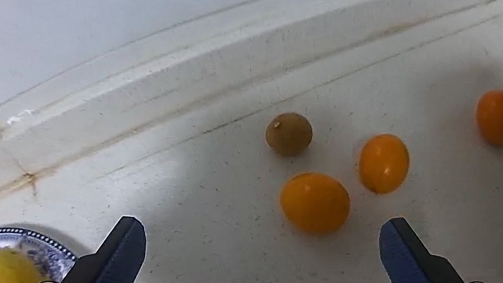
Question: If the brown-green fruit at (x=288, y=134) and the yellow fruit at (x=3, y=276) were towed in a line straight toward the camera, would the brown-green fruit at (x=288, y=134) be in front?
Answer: no

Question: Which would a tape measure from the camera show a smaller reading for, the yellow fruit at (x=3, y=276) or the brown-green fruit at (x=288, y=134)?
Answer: the yellow fruit

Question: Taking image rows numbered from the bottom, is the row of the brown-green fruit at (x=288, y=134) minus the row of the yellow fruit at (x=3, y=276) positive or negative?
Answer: positive

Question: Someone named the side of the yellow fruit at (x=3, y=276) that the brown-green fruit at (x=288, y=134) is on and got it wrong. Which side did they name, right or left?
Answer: left

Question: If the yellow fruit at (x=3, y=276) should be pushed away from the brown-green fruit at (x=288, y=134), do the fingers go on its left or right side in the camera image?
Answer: right

